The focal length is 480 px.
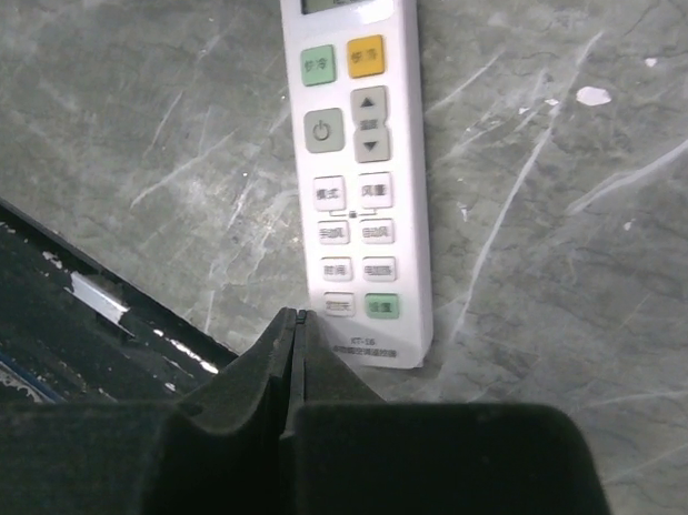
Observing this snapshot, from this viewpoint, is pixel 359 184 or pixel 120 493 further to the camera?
pixel 359 184

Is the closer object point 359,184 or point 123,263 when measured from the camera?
point 359,184

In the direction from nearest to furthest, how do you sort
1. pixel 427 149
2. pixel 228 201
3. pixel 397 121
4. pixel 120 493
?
pixel 120 493 → pixel 397 121 → pixel 427 149 → pixel 228 201

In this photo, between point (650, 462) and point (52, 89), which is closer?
point (650, 462)

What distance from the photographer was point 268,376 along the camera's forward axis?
0.289ft

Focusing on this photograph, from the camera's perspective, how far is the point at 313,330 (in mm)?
120

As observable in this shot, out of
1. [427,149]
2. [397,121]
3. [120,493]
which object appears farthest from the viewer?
[427,149]

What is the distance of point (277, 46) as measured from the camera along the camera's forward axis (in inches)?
6.19

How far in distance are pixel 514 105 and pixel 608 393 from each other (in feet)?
0.303

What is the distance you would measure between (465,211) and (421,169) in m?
0.023

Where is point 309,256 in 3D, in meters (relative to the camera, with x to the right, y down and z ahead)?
(-0.011, 0.000, 0.147)

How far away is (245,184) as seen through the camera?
0.557ft

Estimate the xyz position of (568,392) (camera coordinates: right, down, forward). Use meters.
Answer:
(0.070, 0.043, 0.156)

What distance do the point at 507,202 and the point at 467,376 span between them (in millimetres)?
59

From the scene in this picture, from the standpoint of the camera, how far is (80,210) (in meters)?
0.191

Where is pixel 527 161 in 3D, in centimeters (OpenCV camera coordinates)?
(5.4, -2.8, 14.5)

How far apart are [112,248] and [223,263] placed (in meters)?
0.051

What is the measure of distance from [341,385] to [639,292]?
0.347ft

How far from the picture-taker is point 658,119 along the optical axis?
0.135m

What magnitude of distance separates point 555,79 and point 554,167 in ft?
0.080

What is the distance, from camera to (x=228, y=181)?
0.171m

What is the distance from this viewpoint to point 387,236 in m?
0.139

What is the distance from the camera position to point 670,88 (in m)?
0.133
